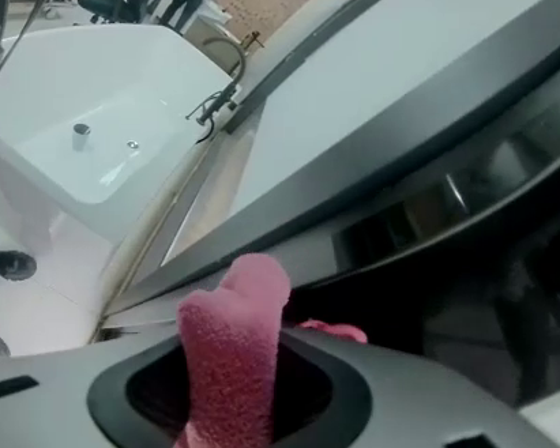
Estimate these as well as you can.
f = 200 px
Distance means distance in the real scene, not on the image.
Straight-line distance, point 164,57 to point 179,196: 90.3 centimetres.
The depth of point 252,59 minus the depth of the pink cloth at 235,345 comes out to 177.3 centimetres.
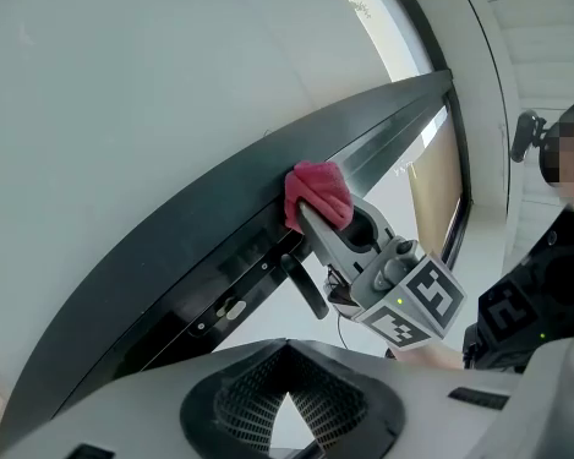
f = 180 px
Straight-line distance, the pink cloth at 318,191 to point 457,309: 17.4 centimetres.
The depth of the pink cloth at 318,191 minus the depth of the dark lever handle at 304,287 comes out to -4.1 centimetres.
